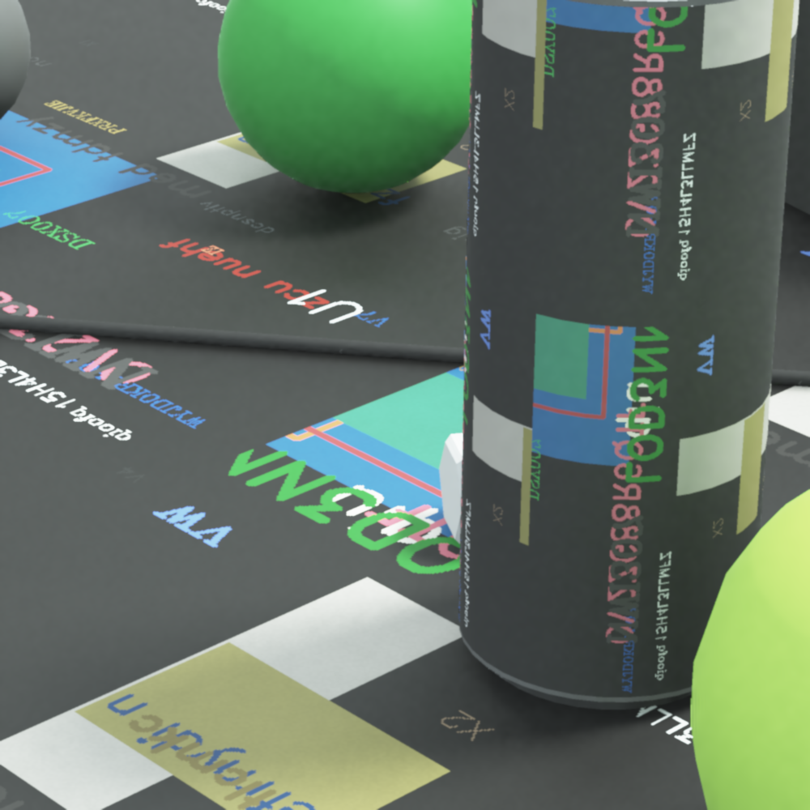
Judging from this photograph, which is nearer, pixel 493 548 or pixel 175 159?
pixel 493 548

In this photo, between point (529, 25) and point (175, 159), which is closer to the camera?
point (529, 25)

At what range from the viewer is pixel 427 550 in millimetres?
557

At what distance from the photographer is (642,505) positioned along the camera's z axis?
0.48m

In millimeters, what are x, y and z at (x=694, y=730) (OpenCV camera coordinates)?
(43, 49, 432)

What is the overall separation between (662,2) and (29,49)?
0.33 m

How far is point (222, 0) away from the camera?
2.827 feet

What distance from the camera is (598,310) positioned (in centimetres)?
46.8

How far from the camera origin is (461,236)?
0.70 meters

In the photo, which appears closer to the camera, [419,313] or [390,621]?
[390,621]

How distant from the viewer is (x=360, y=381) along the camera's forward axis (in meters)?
0.62

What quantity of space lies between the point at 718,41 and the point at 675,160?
2.0 centimetres

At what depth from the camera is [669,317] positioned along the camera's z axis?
0.47m

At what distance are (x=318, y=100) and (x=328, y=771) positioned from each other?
239 mm

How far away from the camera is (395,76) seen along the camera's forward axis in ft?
2.24

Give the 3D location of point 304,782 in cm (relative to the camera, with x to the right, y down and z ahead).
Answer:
(-1.7, 6.3, 48.4)

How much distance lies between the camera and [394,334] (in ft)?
2.12

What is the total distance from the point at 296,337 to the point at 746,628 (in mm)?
237

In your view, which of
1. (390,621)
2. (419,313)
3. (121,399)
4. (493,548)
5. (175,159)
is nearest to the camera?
(493,548)

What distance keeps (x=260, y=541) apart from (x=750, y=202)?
0.451 ft

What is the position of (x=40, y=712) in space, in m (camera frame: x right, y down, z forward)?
(-0.063, 0.053, 0.502)

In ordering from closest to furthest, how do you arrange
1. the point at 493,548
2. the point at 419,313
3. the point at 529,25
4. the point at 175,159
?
the point at 529,25, the point at 493,548, the point at 419,313, the point at 175,159

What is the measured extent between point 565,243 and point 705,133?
29 mm
